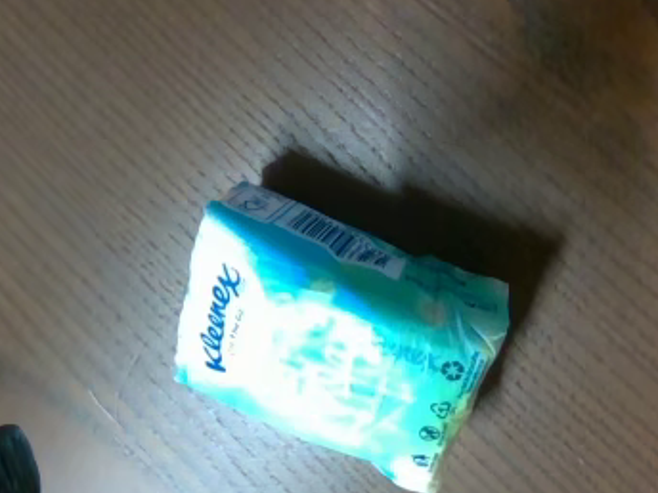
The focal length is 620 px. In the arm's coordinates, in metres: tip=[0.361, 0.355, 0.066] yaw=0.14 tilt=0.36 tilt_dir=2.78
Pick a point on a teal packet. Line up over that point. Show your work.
Teal packet: at (343, 333)
Where the gripper would land: (395, 355)
Offset right in the picture ≈ -0.012 m
Offset up in the picture ≈ 0.004 m
Picture right, in the arm's axes = (cos(yaw), sin(yaw)) = (cos(0.14), sin(0.14)) = (0.990, 0.140)
Picture up, in the arm's axes = (-sin(yaw), cos(yaw)) = (-0.140, 0.990)
Move = offset right × picture right + offset up × picture up = -0.012 × (0.990, 0.140) + 0.004 × (-0.140, 0.990) = (-0.012, 0.002) m
New position = tip + move = (0.361, 0.355) + (-0.012, 0.002) = (0.349, 0.357) m
Distance to move = √((-0.012)² + 0.002²) = 0.012 m
Lined up before moving (within 0.02 m)? 0.012 < 0.02, so yes
